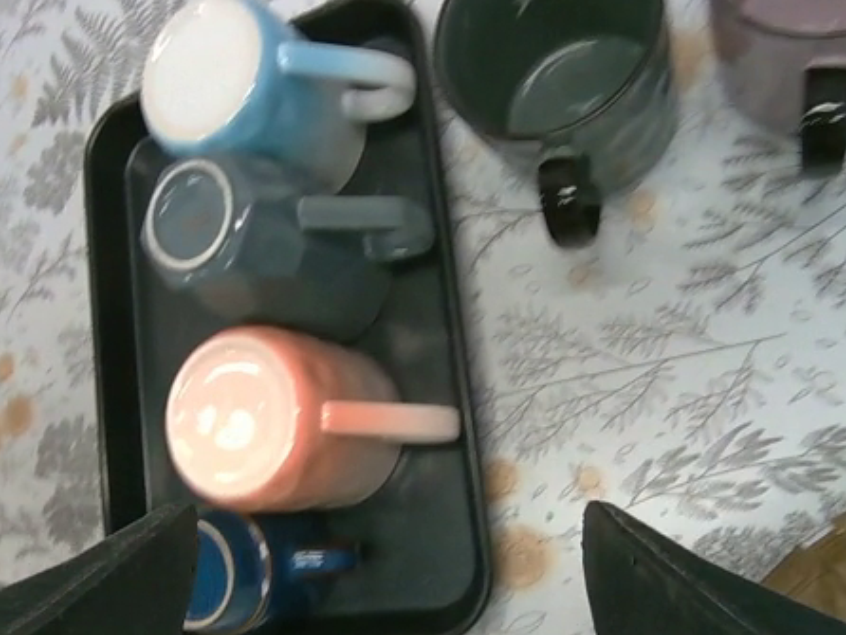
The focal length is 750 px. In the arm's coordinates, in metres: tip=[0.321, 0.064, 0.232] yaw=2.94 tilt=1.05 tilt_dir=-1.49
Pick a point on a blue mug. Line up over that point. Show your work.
Blue mug: at (266, 569)
Going straight down, the gripper lands at: (602, 508)
Offset right in the picture ~ -0.142 m
Offset up in the picture ~ -0.028 m
Picture right, in the arm's axes = (cos(yaw), sin(yaw)) = (cos(2.94), sin(2.94)) = (-0.980, 0.200)
Picture up, in the arm's axes = (-sin(yaw), cos(yaw)) = (-0.200, -0.980)
Move = offset right * picture right + offset up * picture up = -0.142 * (-0.980, 0.200) + (-0.028) * (-0.200, -0.980) = (0.145, -0.001) m
New position = tip + move = (0.321, 0.064) + (0.145, -0.001) = (0.466, 0.063) m
Length of the move = sqrt(0.145**2 + (-0.001)**2) = 0.145 m
Already lined up (within 0.02 m)? 0.145 >= 0.02, so no
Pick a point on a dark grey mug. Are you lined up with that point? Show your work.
Dark grey mug: at (236, 232)
Going straight down, the gripper lands at: (602, 508)
Offset right in the picture ~ -0.124 m
Offset up in the picture ~ 0.114 m
Picture right, in the arm's axes = (cos(yaw), sin(yaw)) = (cos(2.94), sin(2.94)) = (-0.980, 0.200)
Picture up, in the arm's axes = (-sin(yaw), cos(yaw)) = (-0.200, -0.980)
Move = offset right * picture right + offset up * picture up = -0.124 * (-0.980, 0.200) + 0.114 * (-0.200, -0.980) = (0.099, -0.137) m
New position = tip + move = (0.321, 0.064) + (0.099, -0.137) = (0.420, -0.073) m
Length of the move = sqrt(0.099**2 + (-0.137)**2) = 0.169 m
Lined up (within 0.02 m)? 0.169 >= 0.02, so no
